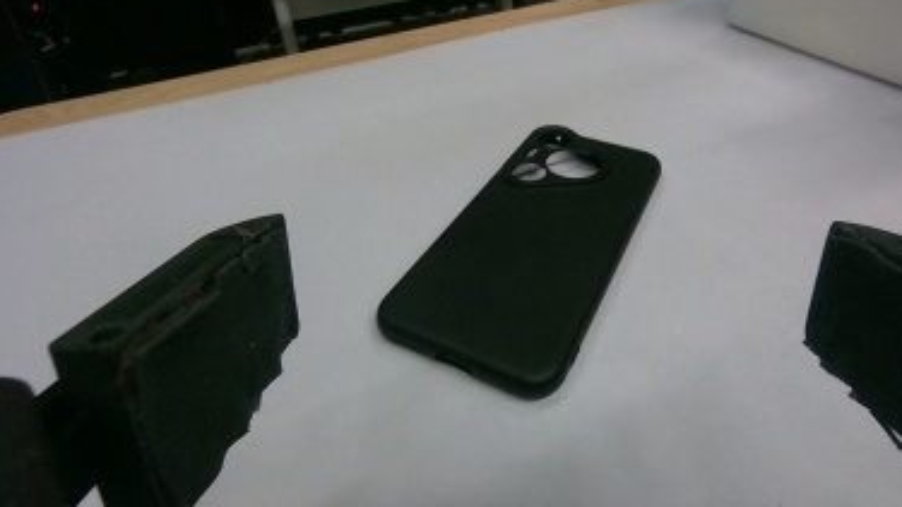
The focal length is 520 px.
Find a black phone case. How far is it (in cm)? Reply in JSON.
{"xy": [489, 306], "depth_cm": 20.1}
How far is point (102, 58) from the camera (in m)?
1.70
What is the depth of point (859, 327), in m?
0.08
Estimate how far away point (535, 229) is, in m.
0.23
